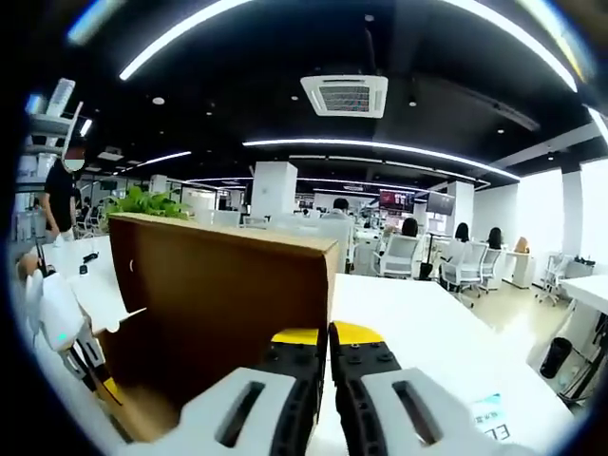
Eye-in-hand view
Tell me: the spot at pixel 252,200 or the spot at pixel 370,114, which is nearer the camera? The spot at pixel 370,114.
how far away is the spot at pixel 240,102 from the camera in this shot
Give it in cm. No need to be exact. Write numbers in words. Two hundred forty-two centimetres.
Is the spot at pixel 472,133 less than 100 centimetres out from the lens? No.
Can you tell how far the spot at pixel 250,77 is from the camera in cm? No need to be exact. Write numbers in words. One hundred eighty-seven centimetres.
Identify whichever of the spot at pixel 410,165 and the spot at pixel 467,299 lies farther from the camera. The spot at pixel 410,165.
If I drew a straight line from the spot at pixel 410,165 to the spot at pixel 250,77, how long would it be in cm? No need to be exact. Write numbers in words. Four hundred nine centimetres.
